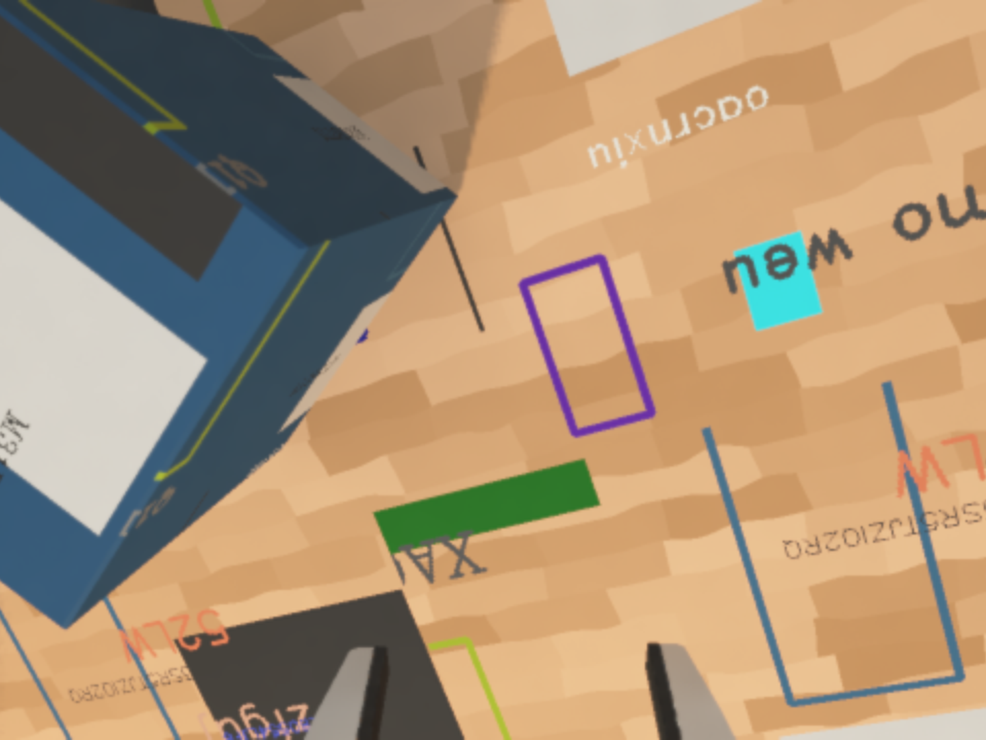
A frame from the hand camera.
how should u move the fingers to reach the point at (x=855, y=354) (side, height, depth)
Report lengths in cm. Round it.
Go 8 cm to the right, 2 cm up and 7 cm forward.

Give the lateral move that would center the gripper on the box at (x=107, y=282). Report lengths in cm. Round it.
Roughly 6 cm to the left for the box at (x=107, y=282).

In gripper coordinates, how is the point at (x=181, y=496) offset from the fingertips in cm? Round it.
6 cm to the left, 1 cm up and 3 cm forward.

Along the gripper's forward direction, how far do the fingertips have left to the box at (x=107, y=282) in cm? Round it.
Something like 2 cm.

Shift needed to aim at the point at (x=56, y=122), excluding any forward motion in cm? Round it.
Shift 7 cm to the left and 8 cm up.

